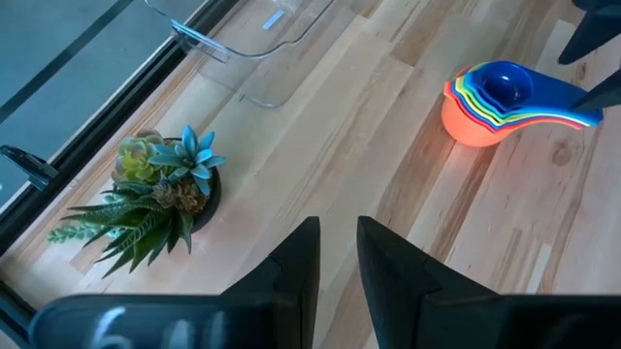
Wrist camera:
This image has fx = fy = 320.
measured fingertip distance to the spiky plant at x=156, y=224 - 198 millimetres
